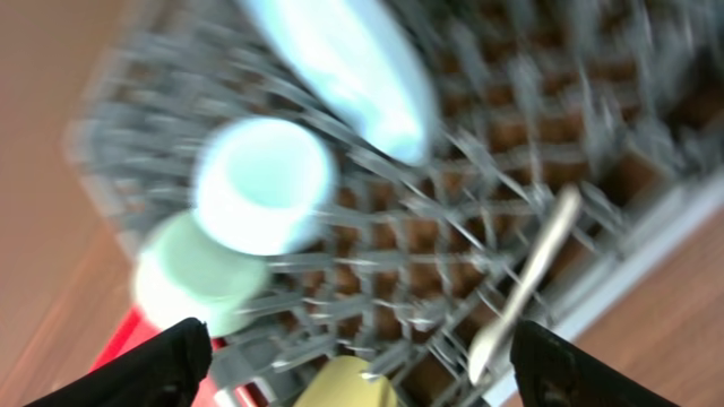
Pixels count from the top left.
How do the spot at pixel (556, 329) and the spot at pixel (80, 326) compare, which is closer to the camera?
spot at pixel (556, 329)
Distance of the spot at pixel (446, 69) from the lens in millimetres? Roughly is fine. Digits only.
314
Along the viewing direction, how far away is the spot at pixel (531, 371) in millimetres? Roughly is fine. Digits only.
84
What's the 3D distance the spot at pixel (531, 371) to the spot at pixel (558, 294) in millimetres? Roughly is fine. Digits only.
209
